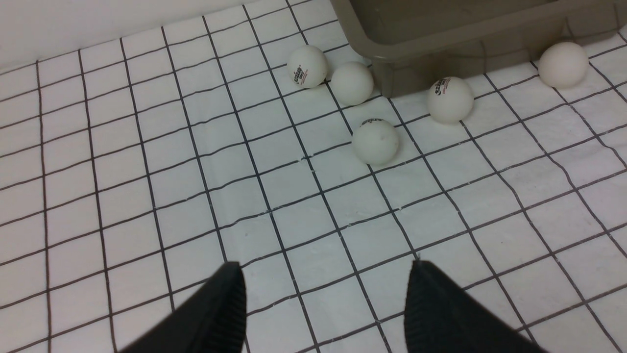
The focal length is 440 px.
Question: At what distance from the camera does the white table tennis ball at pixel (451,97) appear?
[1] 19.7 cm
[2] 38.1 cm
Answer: [2] 38.1 cm

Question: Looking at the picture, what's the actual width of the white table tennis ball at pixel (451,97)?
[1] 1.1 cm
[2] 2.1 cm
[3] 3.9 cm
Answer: [3] 3.9 cm

